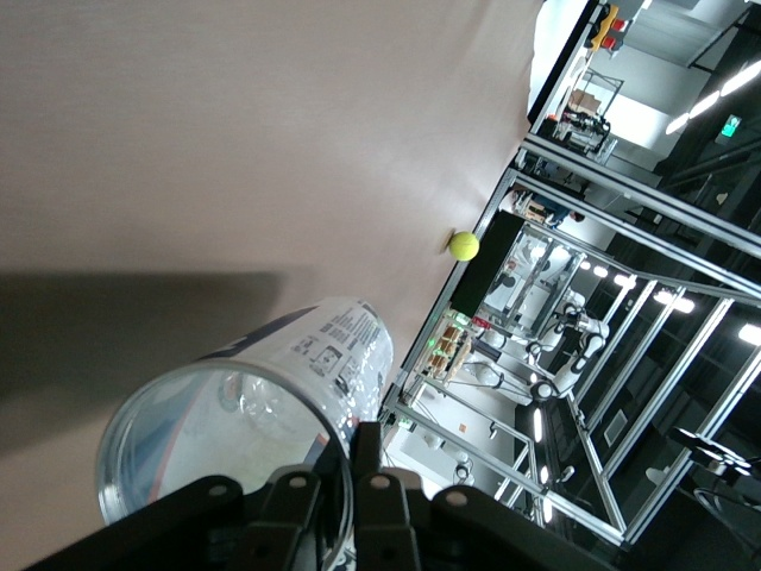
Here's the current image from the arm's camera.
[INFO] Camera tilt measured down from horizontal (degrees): 11°
